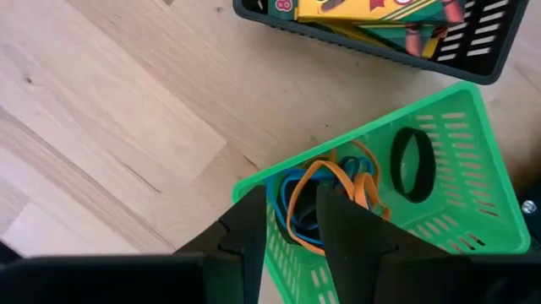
The green basket at (439, 210) appears at a camera distance of 21.7 cm.
Between the point at (453, 119) and the point at (329, 194), the one closer to the camera is the point at (329, 194).
The camera's distance to the point at (67, 233) comes out to 22.3 cm.
In camera coordinates, the point at (73, 186) has a depth of 21.7 cm.
